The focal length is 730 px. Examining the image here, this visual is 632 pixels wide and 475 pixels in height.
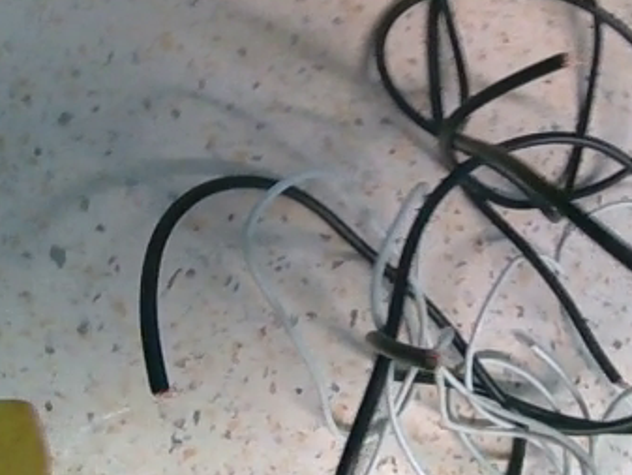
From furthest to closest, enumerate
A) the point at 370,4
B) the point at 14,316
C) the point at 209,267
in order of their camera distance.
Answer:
1. the point at 370,4
2. the point at 209,267
3. the point at 14,316

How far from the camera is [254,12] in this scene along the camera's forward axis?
0.593 feet

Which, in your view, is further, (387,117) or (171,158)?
(387,117)

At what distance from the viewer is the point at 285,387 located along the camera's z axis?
17.9 centimetres

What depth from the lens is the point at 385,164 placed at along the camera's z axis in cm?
19.7

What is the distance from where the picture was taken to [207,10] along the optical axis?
175 mm

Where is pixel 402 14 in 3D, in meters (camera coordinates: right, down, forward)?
(0.024, -0.063, 0.201)

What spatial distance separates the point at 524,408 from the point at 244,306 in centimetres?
8.6

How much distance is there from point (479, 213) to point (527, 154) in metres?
0.028

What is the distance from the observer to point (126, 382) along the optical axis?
0.161 metres

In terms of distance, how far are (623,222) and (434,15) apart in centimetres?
10.1

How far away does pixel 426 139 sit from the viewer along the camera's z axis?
0.205m

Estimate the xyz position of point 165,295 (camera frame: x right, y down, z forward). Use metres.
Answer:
(-0.033, 0.012, 0.166)

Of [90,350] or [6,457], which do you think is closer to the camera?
[6,457]

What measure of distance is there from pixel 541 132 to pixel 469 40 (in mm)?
36

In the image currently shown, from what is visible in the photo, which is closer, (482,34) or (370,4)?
(370,4)

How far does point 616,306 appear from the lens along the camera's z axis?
23.9cm

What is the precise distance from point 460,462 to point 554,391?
41mm

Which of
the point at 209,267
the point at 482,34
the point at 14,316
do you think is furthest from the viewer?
the point at 482,34

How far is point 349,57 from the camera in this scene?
0.194 metres

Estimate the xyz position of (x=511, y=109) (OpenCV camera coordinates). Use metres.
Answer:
(0.061, -0.040, 0.222)

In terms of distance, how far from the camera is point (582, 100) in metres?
0.239

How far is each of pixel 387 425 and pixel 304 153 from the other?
7.2cm
